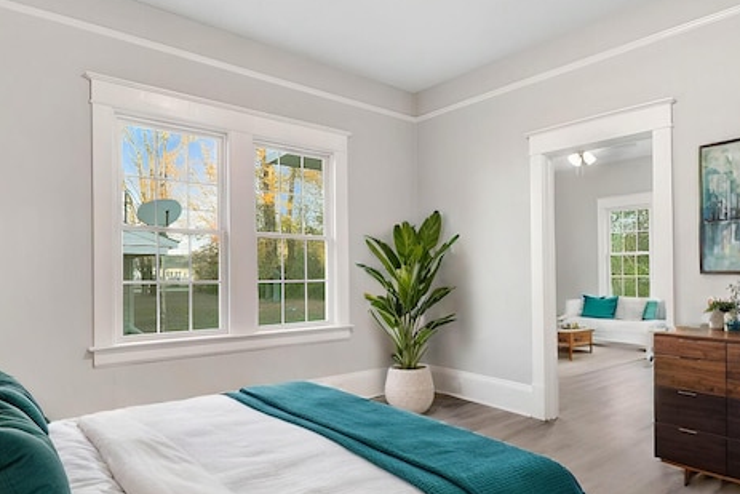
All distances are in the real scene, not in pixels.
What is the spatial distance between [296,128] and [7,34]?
201 centimetres

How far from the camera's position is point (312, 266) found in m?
4.79

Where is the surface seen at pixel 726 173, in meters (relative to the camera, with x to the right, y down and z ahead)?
(2.26, -0.47, 3.10)

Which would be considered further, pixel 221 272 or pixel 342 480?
pixel 221 272

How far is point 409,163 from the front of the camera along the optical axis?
544cm

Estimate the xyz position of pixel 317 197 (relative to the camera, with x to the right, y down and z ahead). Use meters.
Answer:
(-0.48, -0.46, 4.86)

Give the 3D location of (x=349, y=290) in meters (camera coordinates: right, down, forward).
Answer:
(-0.19, 0.42, 4.88)

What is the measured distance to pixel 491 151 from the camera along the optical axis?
15.4 ft

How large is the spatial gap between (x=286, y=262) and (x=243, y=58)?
5.66 feet

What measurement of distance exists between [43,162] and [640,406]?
5.07 meters

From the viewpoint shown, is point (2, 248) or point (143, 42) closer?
point (2, 248)

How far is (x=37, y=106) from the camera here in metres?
3.43

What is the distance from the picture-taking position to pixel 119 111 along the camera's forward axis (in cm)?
373

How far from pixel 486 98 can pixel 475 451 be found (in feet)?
12.2

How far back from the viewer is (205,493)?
4.60ft

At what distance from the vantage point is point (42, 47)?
347 cm

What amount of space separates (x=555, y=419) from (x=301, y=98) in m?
3.57

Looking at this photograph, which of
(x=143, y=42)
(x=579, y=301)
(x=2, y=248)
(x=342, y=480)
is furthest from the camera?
(x=579, y=301)

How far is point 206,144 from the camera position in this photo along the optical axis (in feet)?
13.8

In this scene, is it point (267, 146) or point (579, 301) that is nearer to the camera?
point (267, 146)

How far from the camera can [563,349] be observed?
291 inches

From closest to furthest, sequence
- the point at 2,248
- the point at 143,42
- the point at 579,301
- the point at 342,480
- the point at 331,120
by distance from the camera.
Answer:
the point at 342,480 < the point at 2,248 < the point at 143,42 < the point at 331,120 < the point at 579,301

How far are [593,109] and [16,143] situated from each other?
3980 mm
